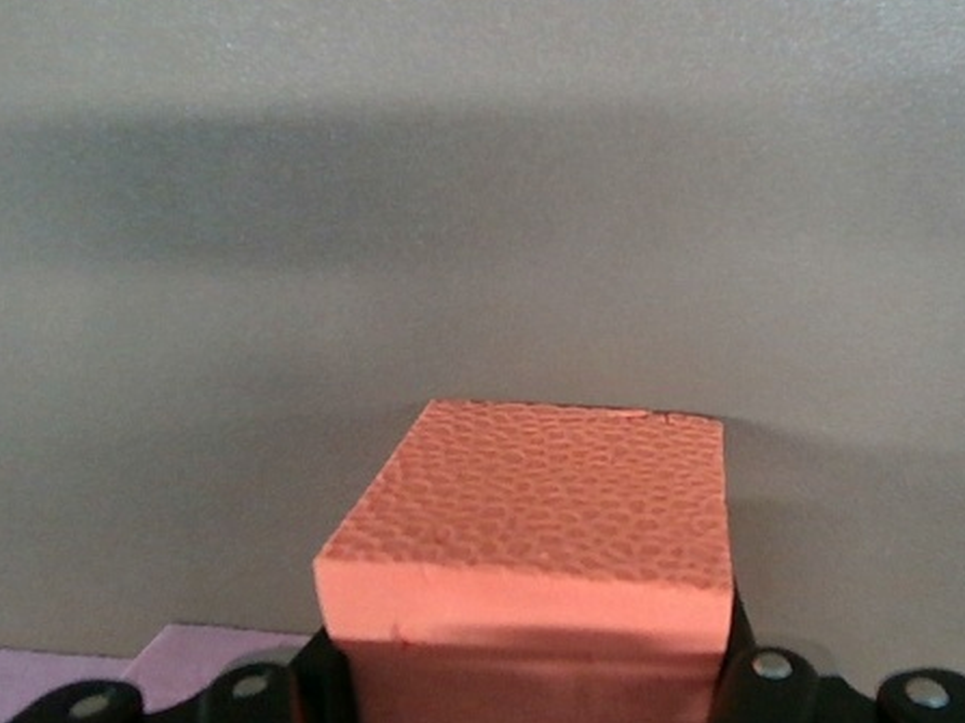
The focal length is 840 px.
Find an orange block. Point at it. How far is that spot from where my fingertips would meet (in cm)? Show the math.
Where the fingertips would meet: at (550, 586), depth ≈ 16.4 cm
Orange block: at (525, 585), depth ≈ 10.9 cm
Forward = object depth - fingertip depth = 10.9 - 16.4 = -5.5 cm
Right of the fingertips ≈ 0.0 cm
Down from the fingertips ≈ -2.0 cm
Straight-line distance = √(forward² + right² + down²) = √((-5.5)² + 0.0² + (-2.0)²) = 5.9 cm
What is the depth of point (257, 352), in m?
0.168
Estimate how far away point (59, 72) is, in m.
0.157
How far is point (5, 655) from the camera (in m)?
0.195
